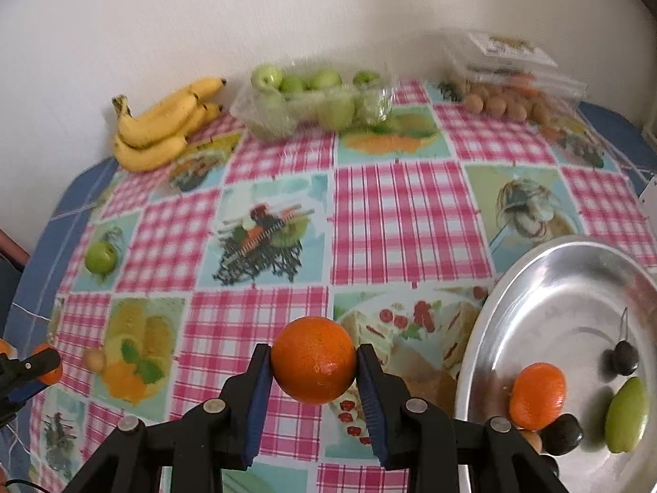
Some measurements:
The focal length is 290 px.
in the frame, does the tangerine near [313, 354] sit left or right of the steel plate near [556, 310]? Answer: Left
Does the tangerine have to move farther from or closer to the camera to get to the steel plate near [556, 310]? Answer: Farther
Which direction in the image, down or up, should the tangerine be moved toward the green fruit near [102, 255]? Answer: Up
